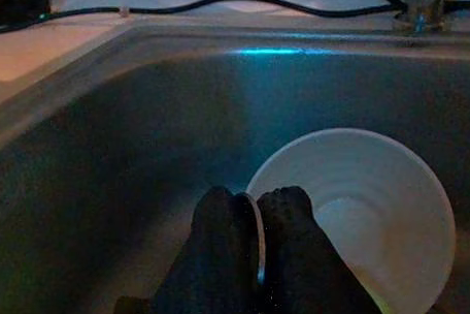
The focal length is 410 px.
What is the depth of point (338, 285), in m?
0.066
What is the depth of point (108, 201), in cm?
33.0
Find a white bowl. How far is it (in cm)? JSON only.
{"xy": [382, 210], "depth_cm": 33.6}
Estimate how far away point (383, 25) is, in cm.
36.0
